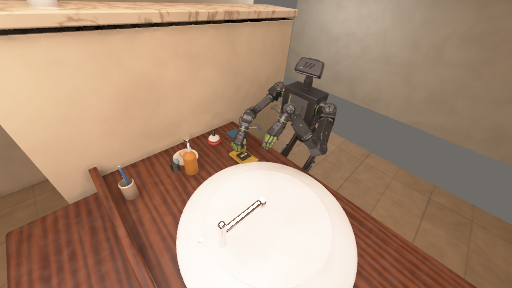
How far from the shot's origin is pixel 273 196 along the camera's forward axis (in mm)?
1050

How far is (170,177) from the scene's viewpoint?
1.183 metres

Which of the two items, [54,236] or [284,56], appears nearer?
[54,236]

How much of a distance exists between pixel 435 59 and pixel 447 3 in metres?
0.725

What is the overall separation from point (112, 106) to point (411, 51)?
4.153 m

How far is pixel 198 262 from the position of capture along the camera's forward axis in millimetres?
800

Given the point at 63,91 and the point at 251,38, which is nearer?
the point at 63,91

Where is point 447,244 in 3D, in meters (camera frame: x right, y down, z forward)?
(1.840, 0.966, 1.903)

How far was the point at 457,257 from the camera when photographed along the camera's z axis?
1813 millimetres

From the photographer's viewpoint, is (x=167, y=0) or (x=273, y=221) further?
(x=167, y=0)

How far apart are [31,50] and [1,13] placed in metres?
0.126

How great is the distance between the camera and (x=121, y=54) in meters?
0.931

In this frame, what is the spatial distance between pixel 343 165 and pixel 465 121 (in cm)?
223.3

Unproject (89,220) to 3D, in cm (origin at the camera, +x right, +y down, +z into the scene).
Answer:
(-83.2, 38.2, 99.0)

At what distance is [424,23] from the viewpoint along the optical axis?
2.989 m

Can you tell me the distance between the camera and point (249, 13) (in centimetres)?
126.2

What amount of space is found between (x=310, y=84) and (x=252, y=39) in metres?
0.529

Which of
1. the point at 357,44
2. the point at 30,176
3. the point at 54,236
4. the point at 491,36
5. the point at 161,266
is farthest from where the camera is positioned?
the point at 357,44

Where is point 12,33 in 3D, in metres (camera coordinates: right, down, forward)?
(-0.855, -0.388, 0.696)

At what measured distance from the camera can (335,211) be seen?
3.400ft

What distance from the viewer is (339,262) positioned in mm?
840

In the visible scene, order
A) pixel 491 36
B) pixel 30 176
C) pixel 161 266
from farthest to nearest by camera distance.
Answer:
pixel 491 36 → pixel 30 176 → pixel 161 266

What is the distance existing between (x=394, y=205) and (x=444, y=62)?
2.455 m
